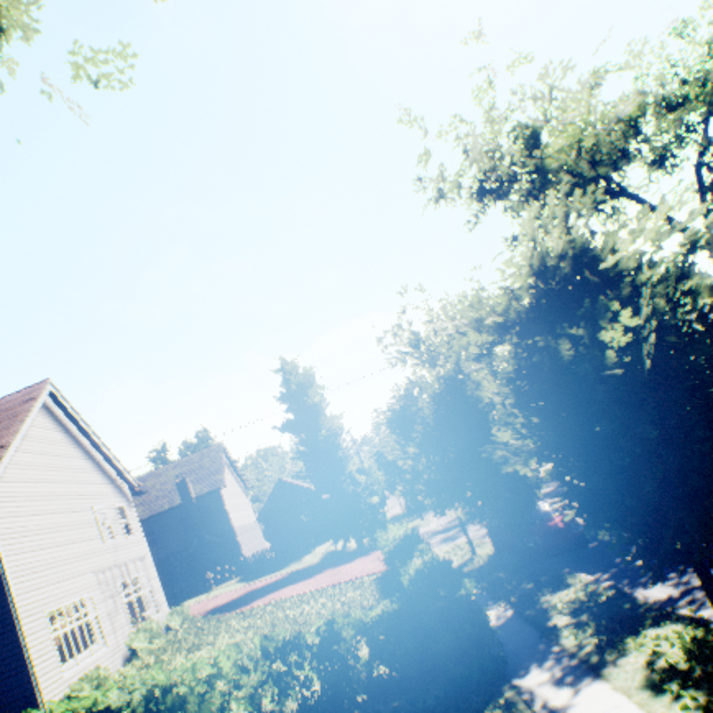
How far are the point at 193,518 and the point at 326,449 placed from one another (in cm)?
1391

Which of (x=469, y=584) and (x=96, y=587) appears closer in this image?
(x=469, y=584)

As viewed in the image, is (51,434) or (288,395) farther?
(288,395)

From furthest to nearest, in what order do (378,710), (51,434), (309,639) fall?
(51,434), (309,639), (378,710)

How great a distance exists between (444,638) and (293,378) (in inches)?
1115

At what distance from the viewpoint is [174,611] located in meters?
22.0

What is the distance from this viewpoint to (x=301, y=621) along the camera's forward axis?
17.4 metres

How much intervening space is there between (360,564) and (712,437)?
25409 mm

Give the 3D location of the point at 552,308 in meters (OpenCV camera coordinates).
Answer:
(2.22, -0.50, 6.29)

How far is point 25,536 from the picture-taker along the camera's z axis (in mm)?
15254

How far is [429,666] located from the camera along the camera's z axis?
991 centimetres

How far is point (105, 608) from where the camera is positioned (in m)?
17.8

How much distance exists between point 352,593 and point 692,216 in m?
18.5

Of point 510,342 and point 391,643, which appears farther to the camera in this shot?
point 391,643

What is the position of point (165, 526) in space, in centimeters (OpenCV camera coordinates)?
(-1566, 1400, 4058)

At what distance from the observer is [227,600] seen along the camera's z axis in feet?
93.3

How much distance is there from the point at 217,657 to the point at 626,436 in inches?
345

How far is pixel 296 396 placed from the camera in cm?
3670

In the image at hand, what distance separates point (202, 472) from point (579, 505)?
41.8 metres

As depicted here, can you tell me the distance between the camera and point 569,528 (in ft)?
49.3

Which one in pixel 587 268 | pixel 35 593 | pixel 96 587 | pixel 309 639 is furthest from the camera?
pixel 96 587

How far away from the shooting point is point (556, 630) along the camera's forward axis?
10.1 metres

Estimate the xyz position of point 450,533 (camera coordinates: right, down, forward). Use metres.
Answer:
(5.00, 9.63, 27.77)
